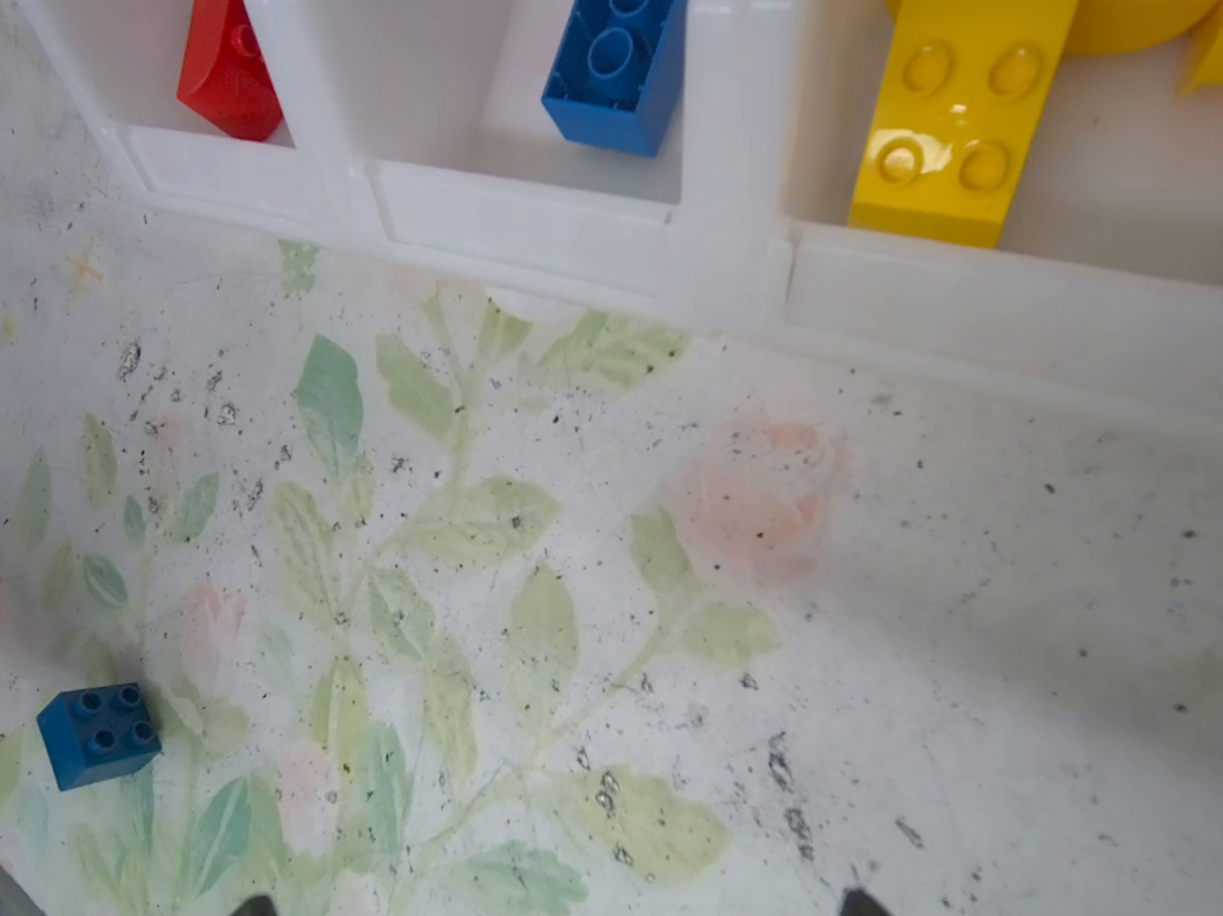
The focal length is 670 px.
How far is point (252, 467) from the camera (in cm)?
27.2
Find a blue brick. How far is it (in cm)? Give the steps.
Location: (95, 726)
Edges: (84, 689), (113, 778)
Apparent size = √((113 − 84)² + (778 − 689)²) = 94 px
True size ≈ 3.6 cm
Distance from the camera = focal length × true size ÷ apparent size = 670 × 3.6 ÷ 94 = 25.7 cm
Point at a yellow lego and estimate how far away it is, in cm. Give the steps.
Location: (987, 2)
Edges: (889, 62), (1042, 108)
Apparent size = √((1042 − 889)² + (108 − 62)²) = 160 px
True size ≈ 3.1 cm
Distance from the camera = focal length × true size ÷ apparent size = 670 × 3.1 ÷ 160 = 13.0 cm
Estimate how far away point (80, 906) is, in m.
0.307
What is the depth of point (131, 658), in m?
0.299
